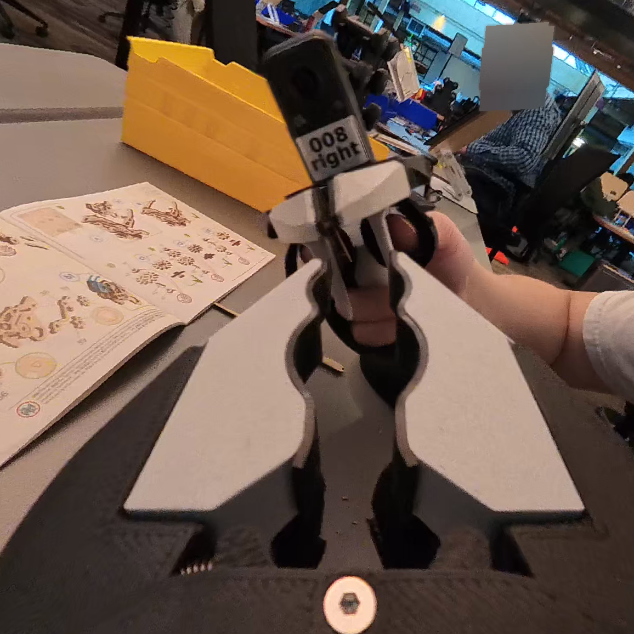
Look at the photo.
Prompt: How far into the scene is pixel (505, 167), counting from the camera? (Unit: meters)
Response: 1.888 m

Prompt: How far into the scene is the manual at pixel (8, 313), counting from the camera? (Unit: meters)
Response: 0.234 m

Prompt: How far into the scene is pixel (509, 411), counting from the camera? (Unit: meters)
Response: 0.076 m

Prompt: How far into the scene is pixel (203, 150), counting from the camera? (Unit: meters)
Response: 0.474 m

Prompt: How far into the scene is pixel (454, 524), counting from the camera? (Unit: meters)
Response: 0.067 m

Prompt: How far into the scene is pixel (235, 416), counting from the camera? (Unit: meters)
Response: 0.082 m

